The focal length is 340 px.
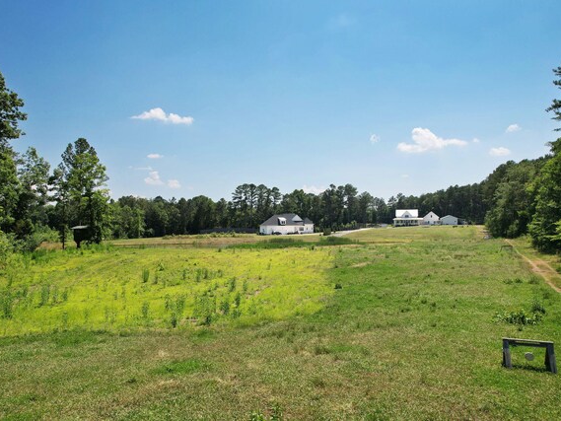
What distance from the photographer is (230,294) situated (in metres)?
20.7

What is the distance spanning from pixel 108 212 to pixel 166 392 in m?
41.7

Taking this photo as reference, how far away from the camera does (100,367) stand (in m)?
10.1

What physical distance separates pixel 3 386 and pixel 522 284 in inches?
970

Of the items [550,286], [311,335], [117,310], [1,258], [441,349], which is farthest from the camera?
[1,258]

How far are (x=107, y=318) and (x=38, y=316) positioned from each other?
3.60m

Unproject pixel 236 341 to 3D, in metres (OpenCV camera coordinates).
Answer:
(-1.64, 4.83, 12.60)

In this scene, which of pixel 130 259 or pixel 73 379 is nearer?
pixel 73 379

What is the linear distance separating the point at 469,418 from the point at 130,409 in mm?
6990

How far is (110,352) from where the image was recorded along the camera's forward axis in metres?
11.5

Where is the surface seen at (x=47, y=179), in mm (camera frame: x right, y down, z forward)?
(-37112, -4854, 53866)

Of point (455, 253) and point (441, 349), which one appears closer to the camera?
point (441, 349)

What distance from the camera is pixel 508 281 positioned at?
838 inches

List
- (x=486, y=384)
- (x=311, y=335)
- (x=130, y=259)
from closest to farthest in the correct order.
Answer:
(x=486, y=384)
(x=311, y=335)
(x=130, y=259)

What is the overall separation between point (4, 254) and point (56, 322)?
17382mm

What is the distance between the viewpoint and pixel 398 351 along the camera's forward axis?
10845 mm

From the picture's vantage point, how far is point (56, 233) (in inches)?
2675

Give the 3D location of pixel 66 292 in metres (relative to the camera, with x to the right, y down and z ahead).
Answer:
(-12.67, 4.85, 20.03)

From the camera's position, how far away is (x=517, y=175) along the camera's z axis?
68627 millimetres

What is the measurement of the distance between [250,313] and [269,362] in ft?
22.2

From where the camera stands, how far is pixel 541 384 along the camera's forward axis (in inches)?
329

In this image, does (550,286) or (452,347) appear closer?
(452,347)

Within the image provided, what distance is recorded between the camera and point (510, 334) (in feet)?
39.6
